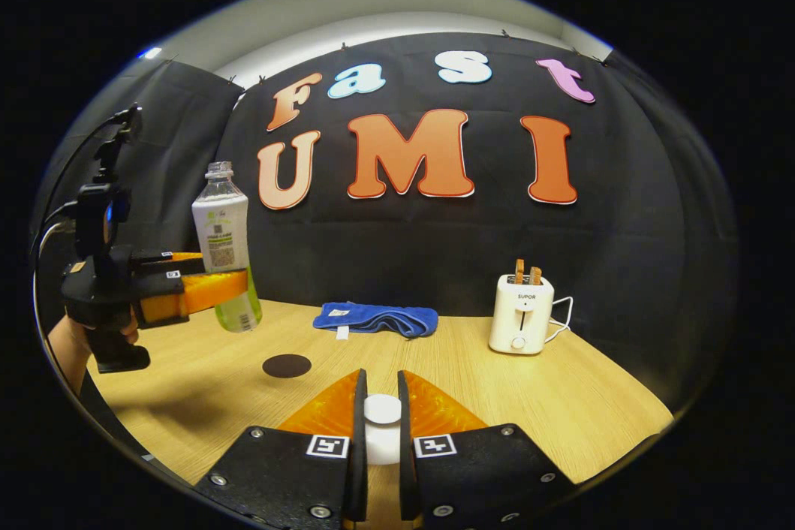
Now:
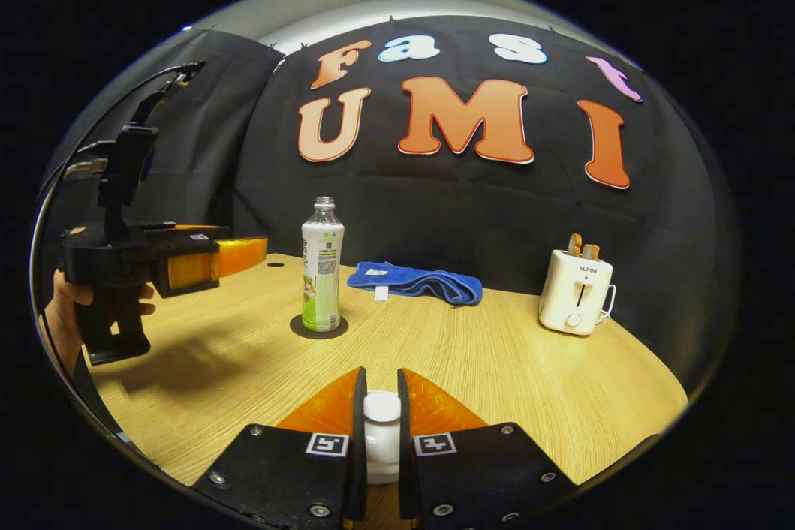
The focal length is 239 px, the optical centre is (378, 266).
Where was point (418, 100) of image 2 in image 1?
[363, 141]
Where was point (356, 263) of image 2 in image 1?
[322, 304]
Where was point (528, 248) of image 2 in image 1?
[477, 275]
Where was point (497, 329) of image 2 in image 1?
[447, 357]
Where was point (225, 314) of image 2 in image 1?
[208, 359]
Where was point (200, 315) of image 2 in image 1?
[188, 361]
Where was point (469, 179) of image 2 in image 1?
[414, 218]
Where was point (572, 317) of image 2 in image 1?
[516, 340]
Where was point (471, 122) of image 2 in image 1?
[412, 160]
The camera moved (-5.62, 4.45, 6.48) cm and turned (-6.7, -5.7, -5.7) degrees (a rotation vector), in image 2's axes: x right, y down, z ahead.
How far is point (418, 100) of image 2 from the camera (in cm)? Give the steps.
In image 1: (363, 141)
Lens distortion: too large to triangulate
Depth by eye ≈ 55.0 cm
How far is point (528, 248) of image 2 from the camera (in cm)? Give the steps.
In image 1: (477, 275)
Lens distortion: too large to triangulate
Depth by eye ≈ 56.0 cm
